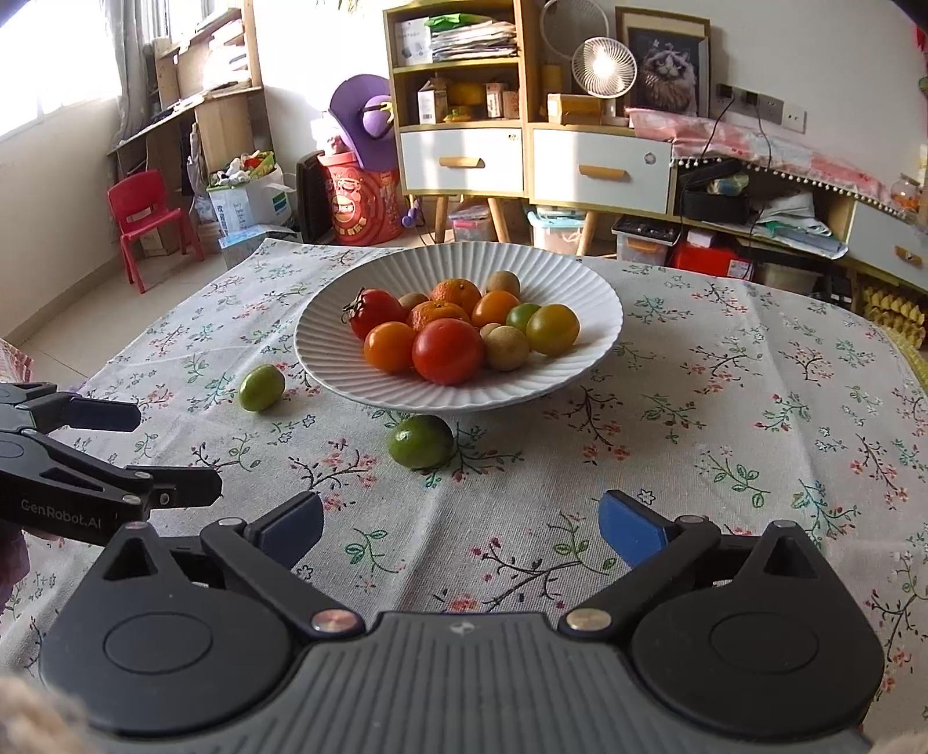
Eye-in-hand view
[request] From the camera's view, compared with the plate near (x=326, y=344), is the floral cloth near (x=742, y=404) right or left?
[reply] Right
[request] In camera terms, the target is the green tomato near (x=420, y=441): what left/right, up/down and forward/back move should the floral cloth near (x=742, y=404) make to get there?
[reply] Left by 195 millimeters, down by 16 millimeters, back by 19 millimeters
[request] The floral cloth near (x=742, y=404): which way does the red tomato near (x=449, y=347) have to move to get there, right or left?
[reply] Right
